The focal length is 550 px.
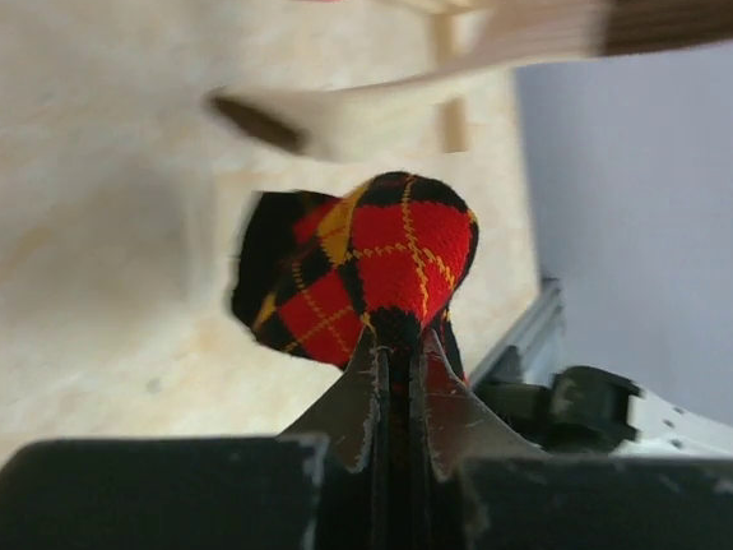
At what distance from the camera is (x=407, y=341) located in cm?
12.4

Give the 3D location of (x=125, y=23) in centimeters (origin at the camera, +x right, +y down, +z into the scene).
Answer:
(-11.7, -12.2, 27.2)

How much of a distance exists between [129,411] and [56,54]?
0.544 ft

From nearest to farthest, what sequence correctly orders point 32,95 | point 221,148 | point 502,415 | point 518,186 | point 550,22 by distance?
point 550,22 < point 32,95 < point 221,148 < point 502,415 < point 518,186

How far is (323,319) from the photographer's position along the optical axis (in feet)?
0.490

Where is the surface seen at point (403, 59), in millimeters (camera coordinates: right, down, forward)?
(33, -190, 483)

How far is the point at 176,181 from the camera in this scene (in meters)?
0.295

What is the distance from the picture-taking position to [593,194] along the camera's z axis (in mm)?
780

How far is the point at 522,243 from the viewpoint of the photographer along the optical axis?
28.31 inches

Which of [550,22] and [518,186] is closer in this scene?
[550,22]

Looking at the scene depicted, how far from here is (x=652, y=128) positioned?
2.326 feet

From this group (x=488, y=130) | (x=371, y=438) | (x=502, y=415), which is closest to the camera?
(x=371, y=438)

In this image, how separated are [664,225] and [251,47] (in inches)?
24.96

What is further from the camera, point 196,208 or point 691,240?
point 691,240

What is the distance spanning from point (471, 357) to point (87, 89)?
1.457ft

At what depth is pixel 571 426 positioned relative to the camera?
1.665 feet

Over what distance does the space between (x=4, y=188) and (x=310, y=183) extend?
0.187m

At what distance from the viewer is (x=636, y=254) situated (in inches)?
30.43

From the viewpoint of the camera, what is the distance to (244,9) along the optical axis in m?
0.334

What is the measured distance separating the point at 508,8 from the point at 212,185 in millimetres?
188

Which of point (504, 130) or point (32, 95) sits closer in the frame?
point (32, 95)

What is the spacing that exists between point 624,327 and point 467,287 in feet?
1.244

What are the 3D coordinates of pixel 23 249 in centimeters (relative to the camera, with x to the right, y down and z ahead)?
(-14.1, -1.1, 23.6)
